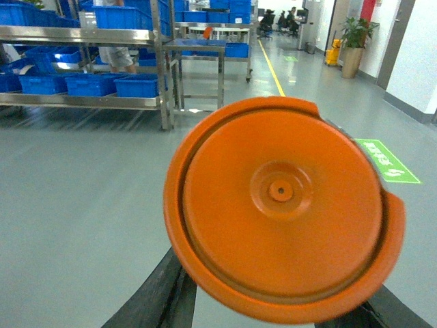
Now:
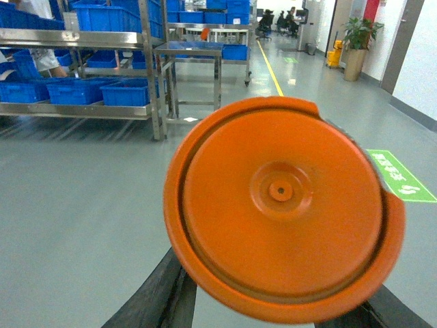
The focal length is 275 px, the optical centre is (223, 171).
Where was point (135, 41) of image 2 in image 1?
[147, 38]
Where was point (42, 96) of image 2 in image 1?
[61, 88]
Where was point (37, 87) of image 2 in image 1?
[56, 80]
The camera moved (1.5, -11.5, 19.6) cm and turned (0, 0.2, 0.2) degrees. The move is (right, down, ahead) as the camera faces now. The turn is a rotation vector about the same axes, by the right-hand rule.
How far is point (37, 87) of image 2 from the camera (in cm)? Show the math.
Match in image 1: (56, 80)
Lens distortion: small
With the camera's turn undone = (56, 80) rotated by (0, -0.2, -0.2) degrees = (54, 80)
Parallax in x = 54 - 37 = 17 px
Pixels from centre = 54 - 223 = -169 px
Depth = (focal length * move right - pixels from centre * move ahead) / parallax = (275 * 1.5 - (-169) * 19.6) / 17 = (412.5 - (-3312.4)) / 17 = 3724.9 / 17 = 219.1 cm
